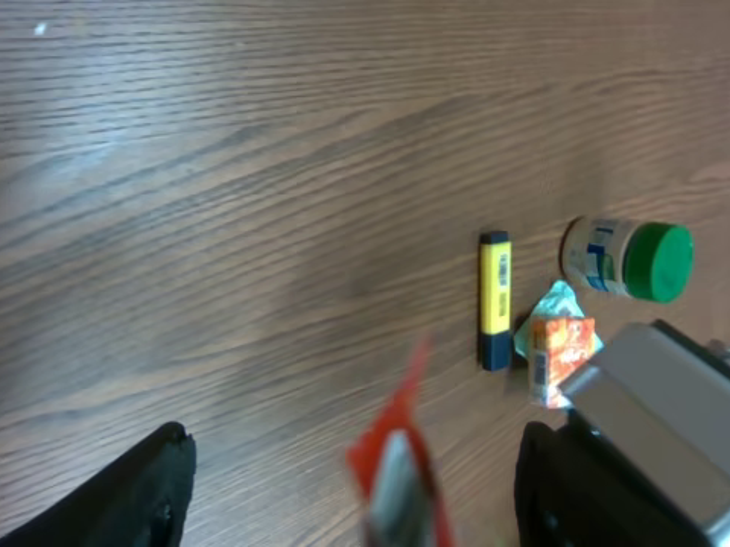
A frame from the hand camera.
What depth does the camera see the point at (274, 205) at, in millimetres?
about 298 millimetres
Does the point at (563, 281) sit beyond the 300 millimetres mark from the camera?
yes
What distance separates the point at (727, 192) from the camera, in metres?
about 0.627 metres
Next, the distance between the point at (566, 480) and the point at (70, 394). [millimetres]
about 261 millimetres
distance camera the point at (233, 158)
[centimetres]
about 27.9 centimetres
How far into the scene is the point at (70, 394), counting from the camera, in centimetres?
about 25.3 centimetres
